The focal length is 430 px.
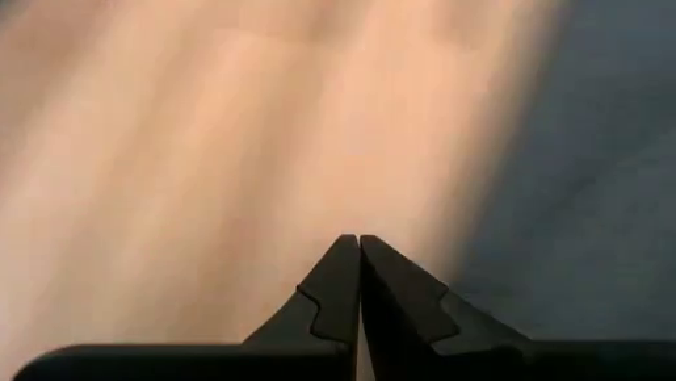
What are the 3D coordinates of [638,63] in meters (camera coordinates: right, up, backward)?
(0.104, 0.044, -0.149)

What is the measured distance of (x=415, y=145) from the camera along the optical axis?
0.456 feet

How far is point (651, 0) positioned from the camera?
160 millimetres

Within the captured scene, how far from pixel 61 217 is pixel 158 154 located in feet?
0.12

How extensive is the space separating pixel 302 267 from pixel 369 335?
3.8cm

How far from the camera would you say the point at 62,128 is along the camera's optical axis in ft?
0.49

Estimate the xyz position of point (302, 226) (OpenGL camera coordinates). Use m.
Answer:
(-0.011, -0.011, -0.129)

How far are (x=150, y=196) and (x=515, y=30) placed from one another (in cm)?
14.1

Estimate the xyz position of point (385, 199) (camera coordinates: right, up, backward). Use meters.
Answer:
(0.014, -0.003, -0.132)

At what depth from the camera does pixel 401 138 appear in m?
0.14

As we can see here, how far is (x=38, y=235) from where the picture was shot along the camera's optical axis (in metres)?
0.13

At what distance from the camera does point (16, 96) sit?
0.15m

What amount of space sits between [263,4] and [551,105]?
11.4cm

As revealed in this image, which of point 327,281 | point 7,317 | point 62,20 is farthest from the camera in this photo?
point 62,20

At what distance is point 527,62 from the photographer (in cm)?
15.1

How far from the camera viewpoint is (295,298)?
70 millimetres

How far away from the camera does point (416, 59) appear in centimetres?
15.3

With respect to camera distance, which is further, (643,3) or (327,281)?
(643,3)

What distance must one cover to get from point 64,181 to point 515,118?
152 mm

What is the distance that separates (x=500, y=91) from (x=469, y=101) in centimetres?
1.2

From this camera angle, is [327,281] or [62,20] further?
[62,20]

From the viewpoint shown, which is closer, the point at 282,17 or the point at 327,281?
the point at 327,281

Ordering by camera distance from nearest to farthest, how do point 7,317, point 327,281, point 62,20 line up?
point 327,281 → point 7,317 → point 62,20
